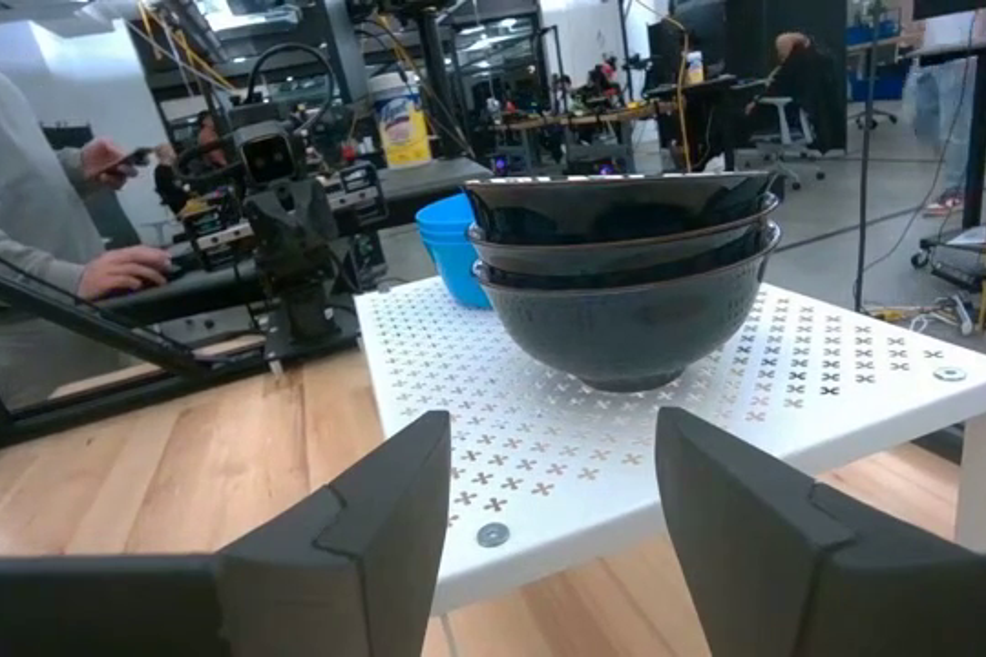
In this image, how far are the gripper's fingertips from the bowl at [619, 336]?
Approx. 9.6 centimetres
